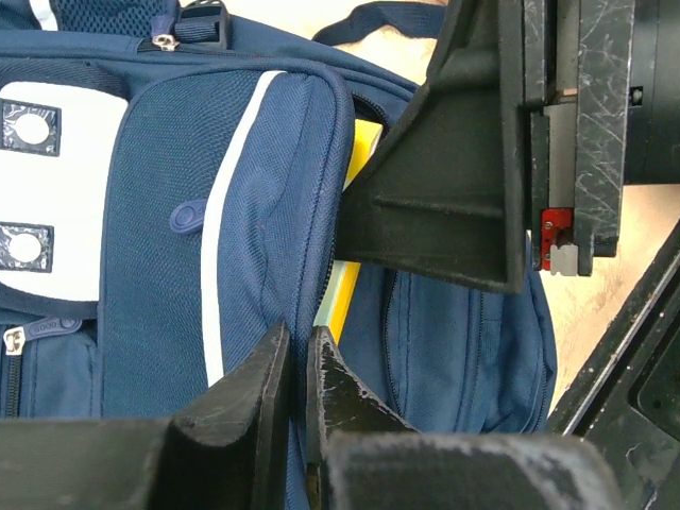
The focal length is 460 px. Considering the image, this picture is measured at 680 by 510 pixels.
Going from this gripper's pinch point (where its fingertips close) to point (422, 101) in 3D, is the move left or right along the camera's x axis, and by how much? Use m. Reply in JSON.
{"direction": "right", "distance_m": 0.037}

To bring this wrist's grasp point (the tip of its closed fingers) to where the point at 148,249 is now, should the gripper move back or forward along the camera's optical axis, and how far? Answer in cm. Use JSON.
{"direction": "forward", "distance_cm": 5.4}

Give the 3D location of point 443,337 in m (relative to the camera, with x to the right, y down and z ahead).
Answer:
(0.056, 0.045, 0.252)

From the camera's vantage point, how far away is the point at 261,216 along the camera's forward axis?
0.525ft

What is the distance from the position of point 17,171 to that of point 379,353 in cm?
20.6

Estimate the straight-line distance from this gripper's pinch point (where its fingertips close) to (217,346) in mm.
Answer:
34

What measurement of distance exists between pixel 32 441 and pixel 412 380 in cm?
23.1

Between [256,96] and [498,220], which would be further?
[256,96]

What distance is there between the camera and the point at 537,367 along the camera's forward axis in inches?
10.49

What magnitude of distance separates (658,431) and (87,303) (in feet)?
1.27

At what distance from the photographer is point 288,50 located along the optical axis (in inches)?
10.50

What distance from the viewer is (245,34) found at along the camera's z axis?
10.40 inches

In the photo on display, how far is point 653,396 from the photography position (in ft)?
1.09

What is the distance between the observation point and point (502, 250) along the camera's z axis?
0.471 ft

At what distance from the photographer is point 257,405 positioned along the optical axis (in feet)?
0.27

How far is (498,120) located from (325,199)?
56 mm

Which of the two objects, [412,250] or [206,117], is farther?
[206,117]

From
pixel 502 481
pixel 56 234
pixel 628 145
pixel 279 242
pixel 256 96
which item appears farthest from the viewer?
pixel 56 234

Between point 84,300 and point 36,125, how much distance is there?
0.298 ft

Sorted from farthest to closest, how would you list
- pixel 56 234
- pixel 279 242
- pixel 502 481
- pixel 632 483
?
1. pixel 632 483
2. pixel 56 234
3. pixel 279 242
4. pixel 502 481

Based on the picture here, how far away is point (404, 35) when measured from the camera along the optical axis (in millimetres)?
343

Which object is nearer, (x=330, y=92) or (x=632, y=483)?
(x=330, y=92)

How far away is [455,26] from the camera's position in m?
0.12

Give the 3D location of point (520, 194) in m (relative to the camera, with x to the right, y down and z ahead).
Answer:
(0.050, -0.017, 0.128)

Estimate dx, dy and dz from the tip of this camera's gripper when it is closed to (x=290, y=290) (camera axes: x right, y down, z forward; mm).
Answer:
(-3, -14, -5)

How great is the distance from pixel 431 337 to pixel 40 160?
224 millimetres

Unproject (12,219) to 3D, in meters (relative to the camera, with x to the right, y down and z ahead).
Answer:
(-0.165, -0.018, 0.224)
